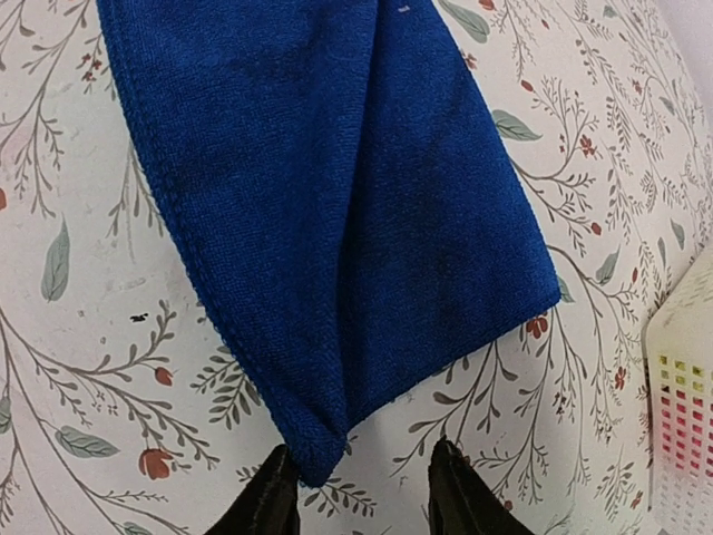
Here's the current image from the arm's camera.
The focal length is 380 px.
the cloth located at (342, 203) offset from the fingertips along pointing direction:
0.051 metres
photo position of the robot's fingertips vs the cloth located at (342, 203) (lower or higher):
lower
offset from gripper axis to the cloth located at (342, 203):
left by 0.006 metres, up by 0.055 metres
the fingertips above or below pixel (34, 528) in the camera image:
above
